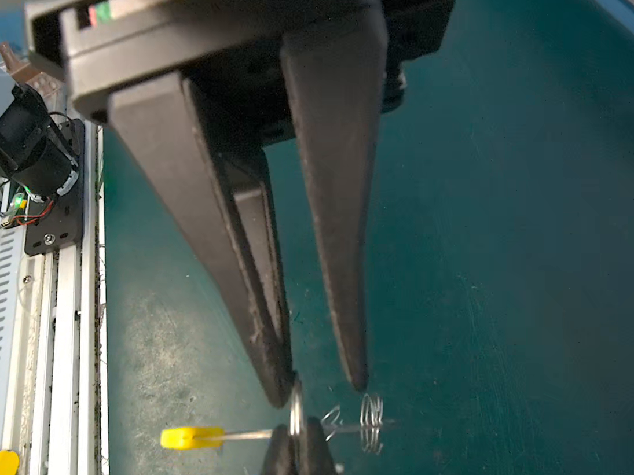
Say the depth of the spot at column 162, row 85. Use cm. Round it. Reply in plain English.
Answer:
Close to 8 centimeters.
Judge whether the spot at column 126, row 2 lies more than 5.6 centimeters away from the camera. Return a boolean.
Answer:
true
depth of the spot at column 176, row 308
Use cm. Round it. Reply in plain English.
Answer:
Approximately 41 centimeters.
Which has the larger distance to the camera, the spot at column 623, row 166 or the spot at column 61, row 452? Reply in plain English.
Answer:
The spot at column 623, row 166 is farther.
